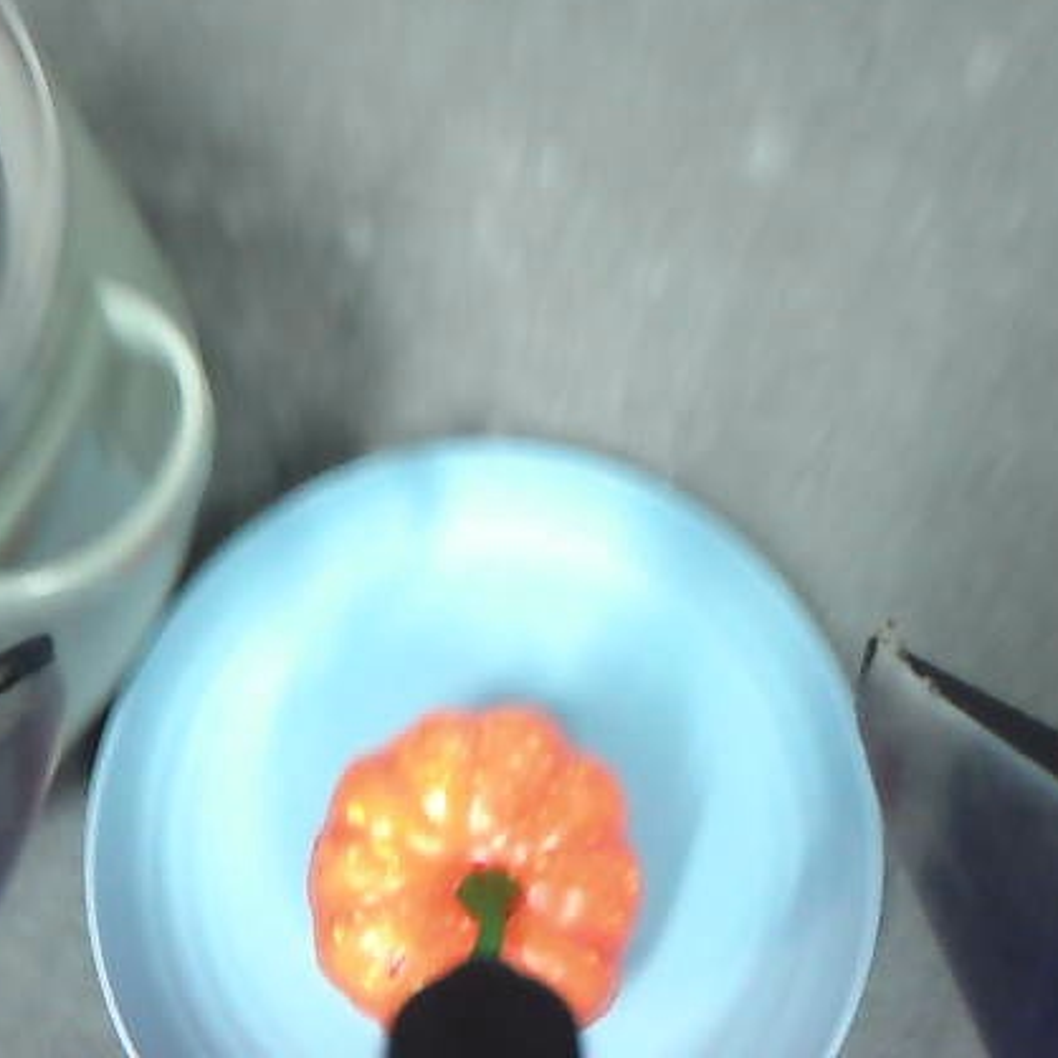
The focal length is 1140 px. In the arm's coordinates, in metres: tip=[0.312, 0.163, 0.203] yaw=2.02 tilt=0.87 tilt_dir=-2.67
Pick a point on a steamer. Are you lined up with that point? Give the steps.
Steamer: at (67, 477)
Where the gripper would land if lowered vertically: (469, 854)
Gap right in the image ≈ -0.084 m
Gap up in the image ≈ 0.066 m
Image right, in the arm's axes = (cos(yaw), sin(yaw)) = (cos(2.02), sin(2.02)) = (-0.434, 0.901)
Image up, in the arm's axes = (-sin(yaw), cos(yaw)) = (-0.901, -0.434)
Move = gap right × image right + gap up × image up = -0.084 × (-0.434, 0.901) + 0.066 × (-0.901, -0.434) = (-0.023, -0.104) m
Goal = tip + move = (0.312, 0.163) + (-0.023, -0.104) = (0.289, 0.059) m
Length of the move = √((-0.023)² + (-0.104)²) = 0.107 m
Lined up (within 0.02 m)? 0.107 ≥ 0.02, so no
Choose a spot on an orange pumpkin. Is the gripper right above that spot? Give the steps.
Orange pumpkin: at (477, 866)
Where the gripper would land if lowered vertically: (469, 854)
Gap right in the image ≈ 0.002 m
Gap up in the image ≈ -0.002 m
Image right, in the arm's axes = (cos(yaw), sin(yaw)) = (cos(2.02), sin(2.02)) = (-0.434, 0.901)
Image up, in the arm's axes = (-sin(yaw), cos(yaw)) = (-0.901, -0.434)
Move = gap right × image right + gap up × image up = 0.002 × (-0.434, 0.901) + (-0.002) × (-0.901, -0.434) = (0.001, 0.003) m
Goal = tip + move = (0.312, 0.163) + (0.001, 0.003) = (0.313, 0.166) m
Length of the move = √(0.001² + 0.003²) = 0.003 m
Lined up (within 0.02 m)? 0.003 < 0.02, so yes
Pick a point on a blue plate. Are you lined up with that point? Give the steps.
Blue plate: at (246, 808)
Where the gripper would land if lowered vertically: (469, 854)
Gap right in the image ≈ -0.061 m
Gap up in the image ≈ 0.021 m
Image right, in the arm's axes = (cos(yaw), sin(yaw)) = (cos(2.02), sin(2.02)) = (-0.434, 0.901)
Image up, in the arm's axes = (-sin(yaw), cos(yaw)) = (-0.901, -0.434)
Move = gap right × image right + gap up × image up = -0.061 × (-0.434, 0.901) + 0.021 × (-0.901, -0.434) = (0.008, -0.064) m
Goal = tip + move = (0.312, 0.163) + (0.008, -0.064) = (0.320, 0.099) m
Length of the move = √(0.008² + (-0.064)²) = 0.064 m
Lined up (within 0.02 m)? 0.064 ≥ 0.02, so no
